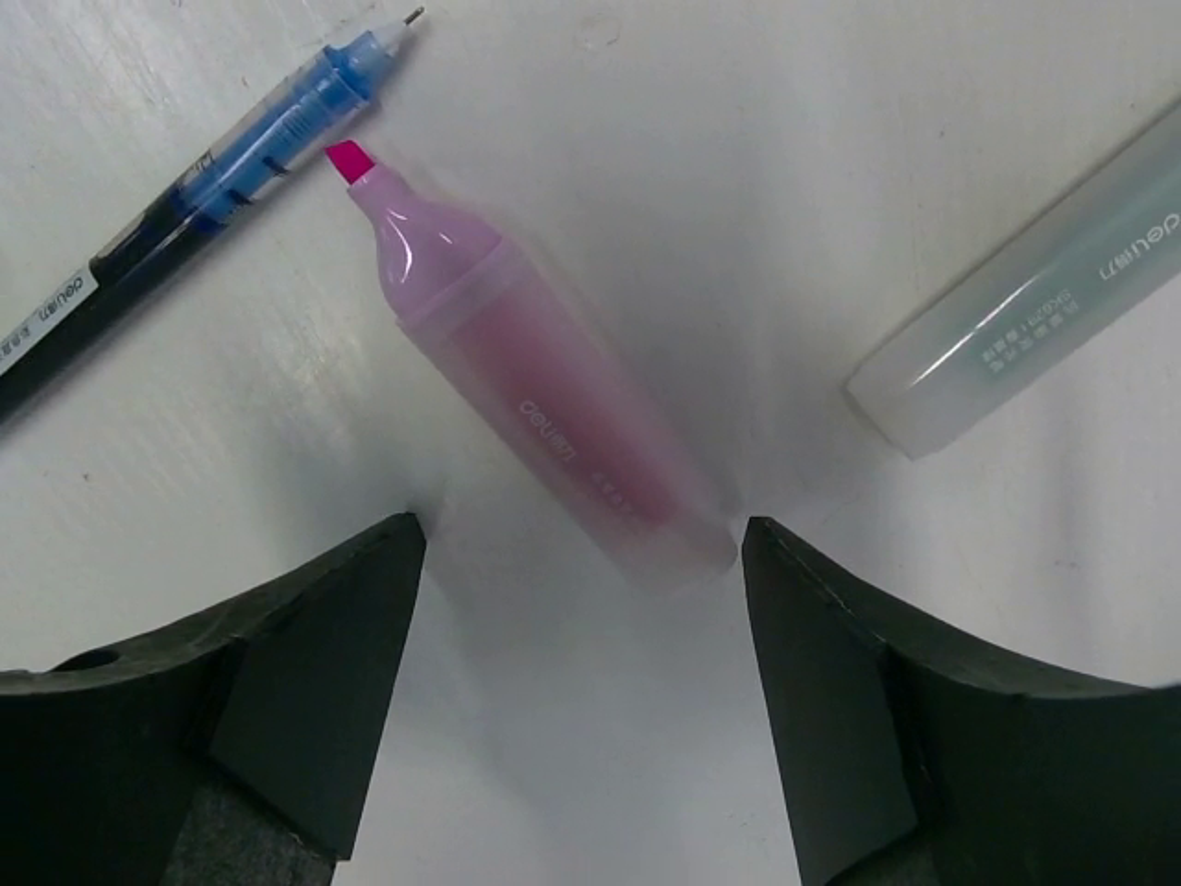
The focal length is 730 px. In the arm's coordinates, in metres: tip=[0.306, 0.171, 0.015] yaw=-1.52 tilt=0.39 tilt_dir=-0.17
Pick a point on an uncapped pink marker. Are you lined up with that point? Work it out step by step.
Uncapped pink marker: pixel (543, 418)
Where the gripper would land: (577, 527)
Gap right in the picture ~ -0.006 m
Gap up in the picture ~ 0.026 m
Picture right, in the arm's axes = (cos(yaw), sin(yaw)) = (cos(-1.52), sin(-1.52)) = (0.051, -0.999)
Picture up, in the arm's axes = (-sin(yaw), cos(yaw)) = (0.999, 0.051)
Move = gap right * picture right + gap up * picture up = -0.006 * (0.051, -0.999) + 0.026 * (0.999, 0.051) = (0.026, 0.007) m
Target = tip + move = (0.306, 0.171) + (0.026, 0.007) = (0.332, 0.178) m
Distance to move = sqrt(0.026**2 + 0.007**2) = 0.027 m
Lined up (within 0.02 m)? 0.027 >= 0.02, so no
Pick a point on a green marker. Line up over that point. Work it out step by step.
Green marker: pixel (1034, 305)
Where the gripper would land: (577, 527)
Gap right in the picture ~ 0.080 m
Gap up in the picture ~ 0.049 m
Picture right, in the arm's axes = (cos(yaw), sin(yaw)) = (cos(-1.52), sin(-1.52)) = (0.051, -0.999)
Picture up, in the arm's axes = (-sin(yaw), cos(yaw)) = (0.999, 0.051)
Move = gap right * picture right + gap up * picture up = 0.080 * (0.051, -0.999) + 0.049 * (0.999, 0.051) = (0.053, -0.077) m
Target = tip + move = (0.306, 0.171) + (0.053, -0.077) = (0.359, 0.094) m
Distance to move = sqrt(0.053**2 + (-0.077)**2) = 0.093 m
Lined up to begin with (within 0.02 m)? 0.093 >= 0.02, so no
